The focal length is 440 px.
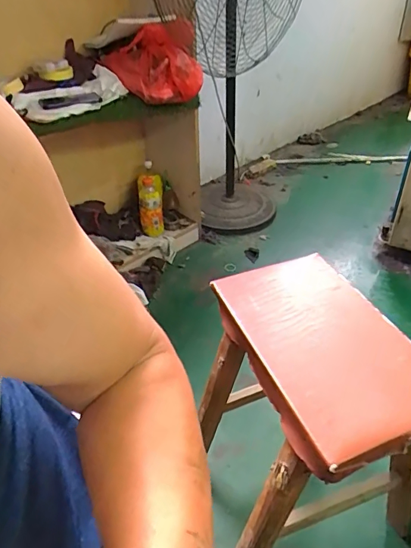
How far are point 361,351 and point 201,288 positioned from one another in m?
0.974

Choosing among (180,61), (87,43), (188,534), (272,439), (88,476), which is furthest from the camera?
(87,43)

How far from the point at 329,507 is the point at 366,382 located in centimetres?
28.8

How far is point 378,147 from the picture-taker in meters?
2.561

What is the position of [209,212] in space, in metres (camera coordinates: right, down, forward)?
(0.021, -0.285, 2.027)

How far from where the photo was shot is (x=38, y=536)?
0.307m

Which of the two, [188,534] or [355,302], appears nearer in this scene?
[188,534]

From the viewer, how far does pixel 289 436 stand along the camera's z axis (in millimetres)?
574

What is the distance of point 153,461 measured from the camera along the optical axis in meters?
0.261

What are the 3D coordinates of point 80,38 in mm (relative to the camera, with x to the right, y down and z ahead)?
(-423, -795, 1482)

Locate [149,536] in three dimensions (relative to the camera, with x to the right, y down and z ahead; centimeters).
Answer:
(-2.9, 13.6, 22.7)

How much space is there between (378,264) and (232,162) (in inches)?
30.39

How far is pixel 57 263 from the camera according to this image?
243mm

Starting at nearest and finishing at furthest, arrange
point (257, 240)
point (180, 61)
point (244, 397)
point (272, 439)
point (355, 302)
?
point (355, 302)
point (244, 397)
point (272, 439)
point (180, 61)
point (257, 240)

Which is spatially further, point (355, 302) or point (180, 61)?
point (180, 61)

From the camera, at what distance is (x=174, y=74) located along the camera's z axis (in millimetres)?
1288

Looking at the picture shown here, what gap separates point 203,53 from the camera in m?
1.538

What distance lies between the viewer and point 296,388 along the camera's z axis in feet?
1.924

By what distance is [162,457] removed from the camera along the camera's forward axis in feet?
0.867

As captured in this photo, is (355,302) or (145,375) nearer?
(145,375)

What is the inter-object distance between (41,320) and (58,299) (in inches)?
0.56

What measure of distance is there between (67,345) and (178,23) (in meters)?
1.308

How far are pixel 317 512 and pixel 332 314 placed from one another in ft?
1.096
